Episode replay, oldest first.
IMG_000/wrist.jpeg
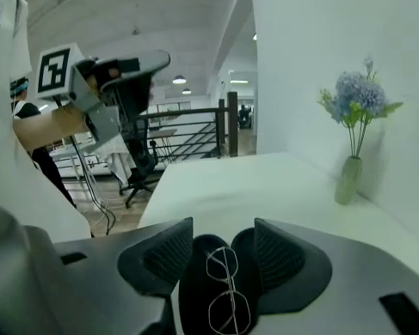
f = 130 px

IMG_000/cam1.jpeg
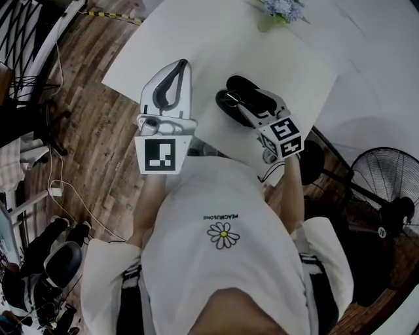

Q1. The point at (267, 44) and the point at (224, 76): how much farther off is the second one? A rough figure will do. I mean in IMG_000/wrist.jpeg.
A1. around 2.81 m

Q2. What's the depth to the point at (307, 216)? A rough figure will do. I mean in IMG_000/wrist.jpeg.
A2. around 0.23 m

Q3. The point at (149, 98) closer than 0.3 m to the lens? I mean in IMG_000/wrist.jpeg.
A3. yes

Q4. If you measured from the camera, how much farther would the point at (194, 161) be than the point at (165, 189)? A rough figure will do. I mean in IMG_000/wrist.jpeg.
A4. around 0.18 m

